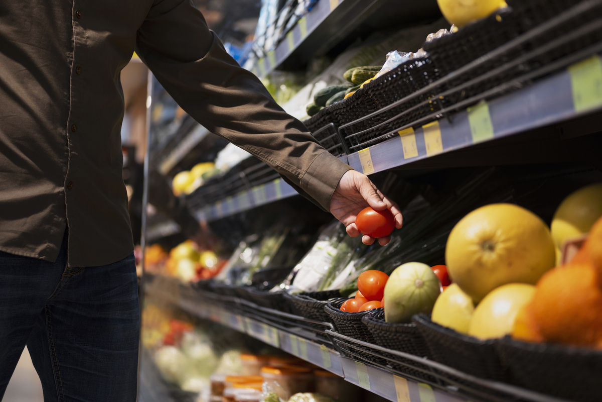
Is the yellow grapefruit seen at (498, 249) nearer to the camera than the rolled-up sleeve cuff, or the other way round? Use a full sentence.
In the depth comparison of the rolled-up sleeve cuff and the yellow grapefruit seen at (498, 249), the closer one is the yellow grapefruit.
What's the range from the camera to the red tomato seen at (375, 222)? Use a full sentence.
The range from the camera to the red tomato seen at (375, 222) is 44.2 inches.
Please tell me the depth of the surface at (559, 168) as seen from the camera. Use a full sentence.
The range from the camera to the surface at (559, 168) is 51.4 inches.
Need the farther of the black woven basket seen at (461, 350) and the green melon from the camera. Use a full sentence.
Of the black woven basket seen at (461, 350) and the green melon, the more remote from the camera is the green melon.
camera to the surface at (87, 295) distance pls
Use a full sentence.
The distance from the camera to the surface at (87, 295) is 46.8 inches.
